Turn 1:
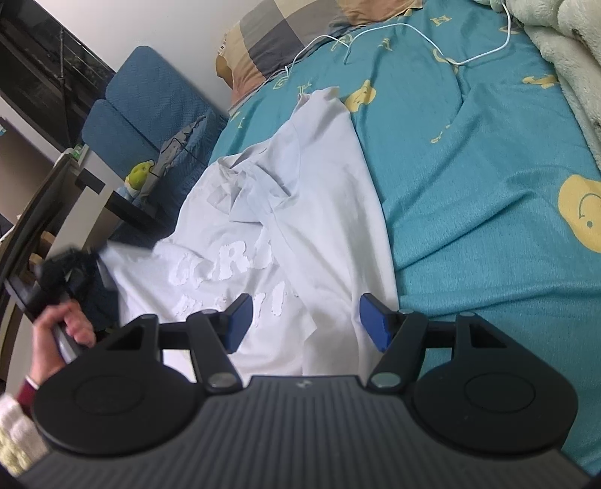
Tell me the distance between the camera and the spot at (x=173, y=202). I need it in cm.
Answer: 104.8 cm
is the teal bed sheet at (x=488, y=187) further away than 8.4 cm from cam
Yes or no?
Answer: yes
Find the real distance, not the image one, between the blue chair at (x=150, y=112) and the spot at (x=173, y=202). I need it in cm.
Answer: 51.6 cm
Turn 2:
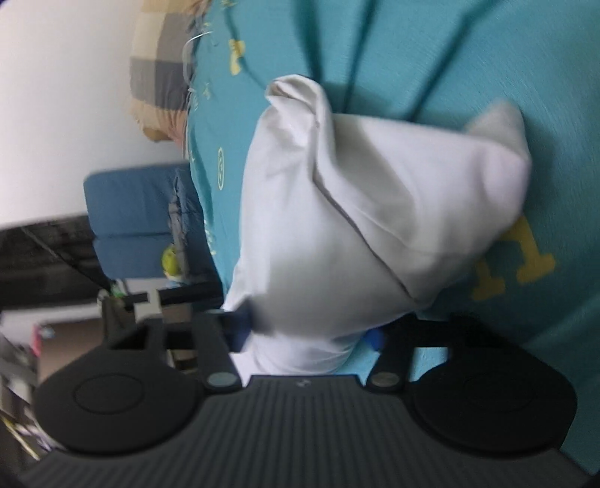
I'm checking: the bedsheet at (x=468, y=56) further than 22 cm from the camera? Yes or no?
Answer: no
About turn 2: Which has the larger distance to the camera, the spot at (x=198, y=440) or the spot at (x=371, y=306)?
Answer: the spot at (x=371, y=306)
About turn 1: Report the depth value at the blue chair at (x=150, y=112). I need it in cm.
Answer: 111.4 cm
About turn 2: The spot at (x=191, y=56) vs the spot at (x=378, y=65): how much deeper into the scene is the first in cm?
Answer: 52.9 cm
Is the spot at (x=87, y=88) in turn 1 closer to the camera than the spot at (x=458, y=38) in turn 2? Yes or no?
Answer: no
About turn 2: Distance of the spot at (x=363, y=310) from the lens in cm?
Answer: 9.8 cm
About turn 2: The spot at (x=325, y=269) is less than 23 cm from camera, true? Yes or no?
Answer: yes
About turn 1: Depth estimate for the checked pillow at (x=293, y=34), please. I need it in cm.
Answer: 70.4 cm
